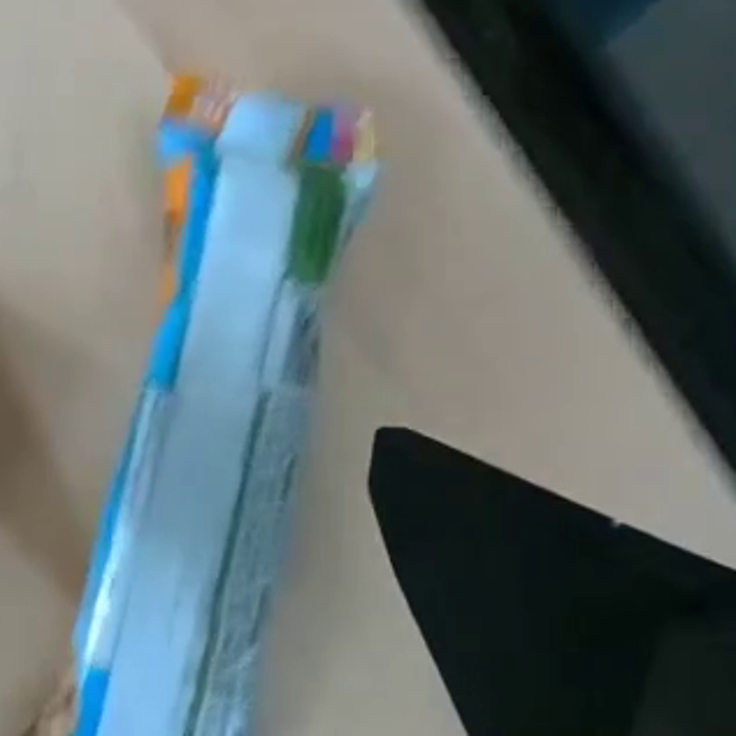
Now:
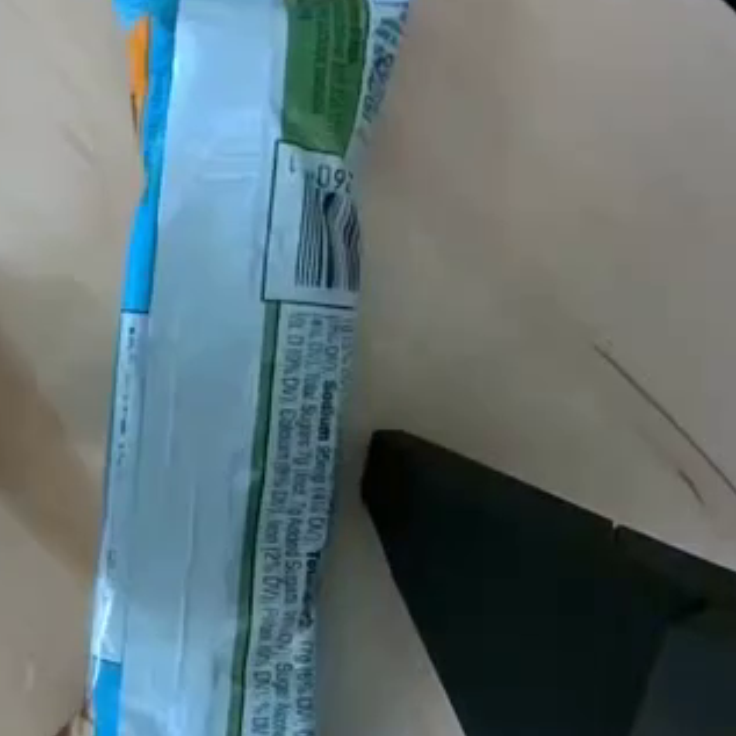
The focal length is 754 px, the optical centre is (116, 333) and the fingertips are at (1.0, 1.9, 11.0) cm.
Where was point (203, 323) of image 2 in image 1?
[211, 404]
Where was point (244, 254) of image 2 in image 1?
[246, 357]
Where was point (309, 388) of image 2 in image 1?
[279, 461]
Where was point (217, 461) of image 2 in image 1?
[207, 510]
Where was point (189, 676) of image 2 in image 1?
[167, 675]
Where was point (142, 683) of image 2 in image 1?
[127, 686]
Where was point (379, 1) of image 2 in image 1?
[355, 186]
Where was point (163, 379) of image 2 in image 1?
[176, 441]
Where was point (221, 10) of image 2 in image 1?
[247, 177]
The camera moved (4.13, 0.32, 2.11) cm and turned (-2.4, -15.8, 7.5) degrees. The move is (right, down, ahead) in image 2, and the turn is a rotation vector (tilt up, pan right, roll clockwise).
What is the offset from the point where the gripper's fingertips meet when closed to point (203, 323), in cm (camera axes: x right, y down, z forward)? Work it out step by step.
Match in image 1: (211, 404)
Lens distortion: small
Corrected for the turn = (211, 404) rotated by (2.4, 15.8, -7.5) degrees = (442, 348)
Disparity in x = 442 − 203 = 239 px
Pixels from centre = 442 − 116 = 326 px
Depth = (focal length × move right − pixels from centre × move ahead) ÷ disparity = (754 × 4.13 − 326 × 2.11) ÷ 239 = (3114.02 − 687.86) ÷ 239 = 2426.16 ÷ 239 = 10.2 cm
Right of the camera = (x − centre x) × depth ÷ focal length = (203 − 116) × 10.2 ÷ 754 = 1.2 cm
Down from the camera = (y − centre y) × depth ÷ focal length = (323 − 333) × 10.2 ÷ 754 = -0.1 cm
Offset = (right, down, depth) − fingertips = (1.2, -0.1, 10.2) − (1.0, 1.9, 11.0) = (0.2, -2.0, -0.8) cm
Between the fingers? no
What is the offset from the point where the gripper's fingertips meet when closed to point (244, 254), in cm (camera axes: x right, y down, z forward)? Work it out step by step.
Match in image 1: (246, 357)
Lens distortion: small
Corrected for the turn = (246, 357) rotated by (2.4, 15.8, -7.5) degrees = (477, 293)
Disparity in x = 477 − 244 = 233 px
Pixels from centre = 477 − 116 = 361 px
Depth = (focal length × move right − pixels from centre × move ahead) ÷ disparity = (754 × 4.13 − 361 × 2.11) ÷ 233 = (3114.02 − 761.71) ÷ 233 = 2352.31 ÷ 233 = 10.1 cm
Right of the camera = (x − centre x) × depth ÷ focal length = (244 − 116) × 10.1 ÷ 754 = 1.7 cm
Down from the camera = (y − centre y) × depth ÷ focal length = (254 − 333) × 10.1 ÷ 754 = -1.1 cm
Offset = (right, down, depth) − fingertips = (1.7, -1.1, 10.1) − (1.0, 1.9, 11.0) = (0.7, -3.0, -0.9) cm
Between the fingers? no
